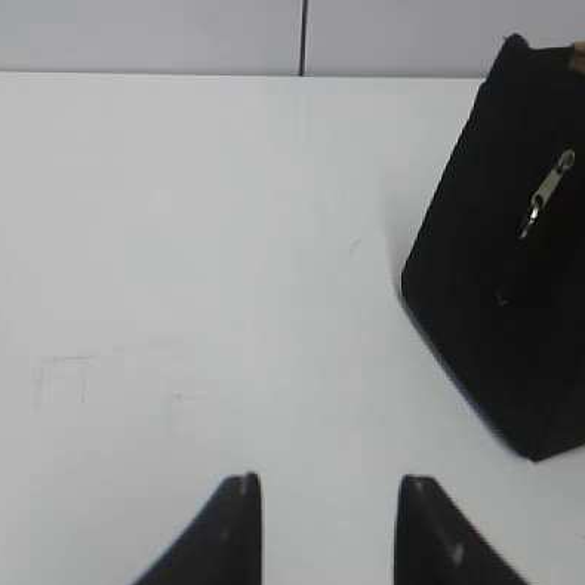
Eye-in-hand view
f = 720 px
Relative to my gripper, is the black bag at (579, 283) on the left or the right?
right

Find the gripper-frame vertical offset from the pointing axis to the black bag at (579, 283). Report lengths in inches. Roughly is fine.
down by 1

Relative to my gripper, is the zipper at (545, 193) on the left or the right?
right

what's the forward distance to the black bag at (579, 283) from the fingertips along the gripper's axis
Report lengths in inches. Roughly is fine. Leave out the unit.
9

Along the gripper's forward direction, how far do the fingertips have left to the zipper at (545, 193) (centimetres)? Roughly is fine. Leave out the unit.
25

